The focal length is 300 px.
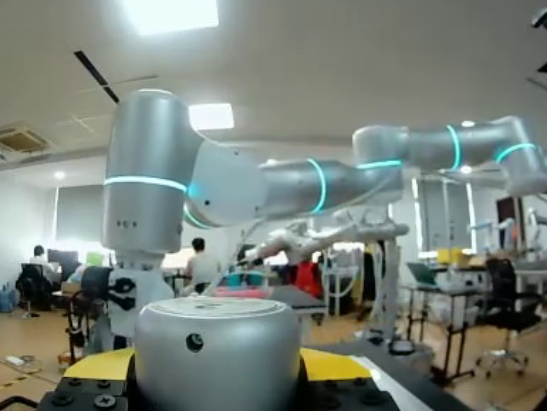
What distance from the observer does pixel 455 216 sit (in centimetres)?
463.8

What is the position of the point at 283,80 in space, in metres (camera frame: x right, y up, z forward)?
(0.130, 1.219, 2.771)

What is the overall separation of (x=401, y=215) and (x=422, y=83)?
2880mm

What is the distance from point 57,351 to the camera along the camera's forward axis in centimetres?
217.5

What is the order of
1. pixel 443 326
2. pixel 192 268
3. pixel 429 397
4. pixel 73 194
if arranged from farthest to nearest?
pixel 73 194 → pixel 192 268 → pixel 443 326 → pixel 429 397

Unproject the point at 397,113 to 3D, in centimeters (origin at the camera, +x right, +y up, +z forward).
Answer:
(158.2, 115.4, 344.4)

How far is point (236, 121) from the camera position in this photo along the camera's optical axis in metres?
3.597

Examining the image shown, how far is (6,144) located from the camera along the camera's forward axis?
2.912m

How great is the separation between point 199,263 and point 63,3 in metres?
3.497

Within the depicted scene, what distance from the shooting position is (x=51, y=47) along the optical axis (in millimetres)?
1644

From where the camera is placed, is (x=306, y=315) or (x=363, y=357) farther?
(x=306, y=315)

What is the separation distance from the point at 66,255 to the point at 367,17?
18.020 ft

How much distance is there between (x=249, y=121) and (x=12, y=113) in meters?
2.895

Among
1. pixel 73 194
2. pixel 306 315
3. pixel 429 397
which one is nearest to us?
pixel 429 397

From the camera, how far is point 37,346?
2182 mm

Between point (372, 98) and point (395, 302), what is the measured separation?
7.108 feet

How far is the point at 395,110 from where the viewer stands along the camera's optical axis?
3367 millimetres

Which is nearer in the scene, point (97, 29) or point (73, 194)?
point (97, 29)

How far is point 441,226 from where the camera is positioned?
4.582m

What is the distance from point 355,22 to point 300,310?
2.062 m

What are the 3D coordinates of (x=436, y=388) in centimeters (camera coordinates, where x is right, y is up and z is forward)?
(31.6, -32.0, 41.6)

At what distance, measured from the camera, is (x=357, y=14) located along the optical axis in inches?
73.14

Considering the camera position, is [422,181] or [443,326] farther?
[422,181]
